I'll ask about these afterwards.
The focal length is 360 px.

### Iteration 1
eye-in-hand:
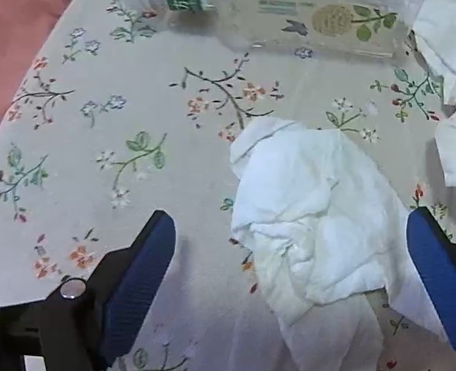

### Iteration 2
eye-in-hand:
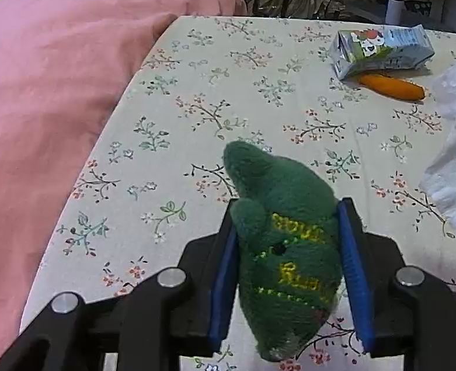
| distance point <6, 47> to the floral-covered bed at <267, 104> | 13.1 inches |
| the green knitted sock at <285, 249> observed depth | 3.9 inches |
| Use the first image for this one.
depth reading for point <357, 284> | 5.3 inches |
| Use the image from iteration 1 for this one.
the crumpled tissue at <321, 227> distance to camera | 5.7 inches |
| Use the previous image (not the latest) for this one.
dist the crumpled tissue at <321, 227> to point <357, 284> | 1.1 inches |
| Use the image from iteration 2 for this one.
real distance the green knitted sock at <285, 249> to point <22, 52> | 15.7 inches |
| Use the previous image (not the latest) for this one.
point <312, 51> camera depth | 7.2 inches |
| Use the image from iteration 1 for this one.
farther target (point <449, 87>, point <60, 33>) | point <60, 33> |
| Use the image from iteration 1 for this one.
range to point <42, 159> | 6.3 inches |
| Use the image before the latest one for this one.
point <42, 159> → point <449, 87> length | 8.5 inches |
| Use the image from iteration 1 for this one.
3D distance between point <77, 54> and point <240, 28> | 3.7 inches |
